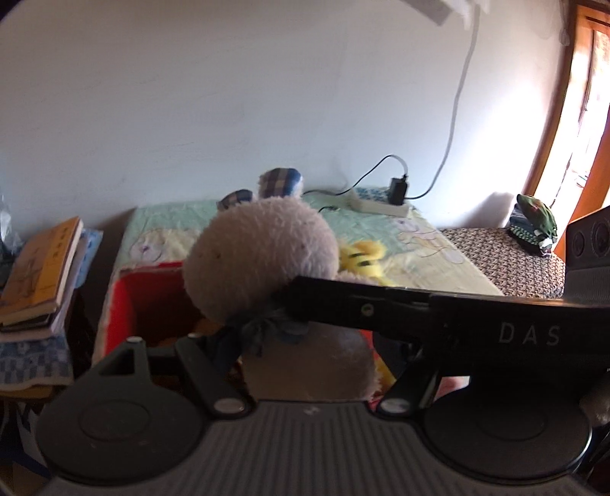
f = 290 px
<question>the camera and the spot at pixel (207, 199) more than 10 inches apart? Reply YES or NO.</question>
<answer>YES</answer>
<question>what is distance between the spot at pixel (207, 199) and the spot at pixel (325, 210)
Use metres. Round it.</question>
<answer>0.30 metres</answer>
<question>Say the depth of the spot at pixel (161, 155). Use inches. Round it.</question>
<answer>22 inches</answer>
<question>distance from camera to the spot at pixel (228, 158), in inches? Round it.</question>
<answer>25 inches</answer>
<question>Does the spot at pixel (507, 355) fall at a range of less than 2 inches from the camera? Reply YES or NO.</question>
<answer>NO</answer>
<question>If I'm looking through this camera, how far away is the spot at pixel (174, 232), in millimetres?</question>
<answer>539 millimetres</answer>
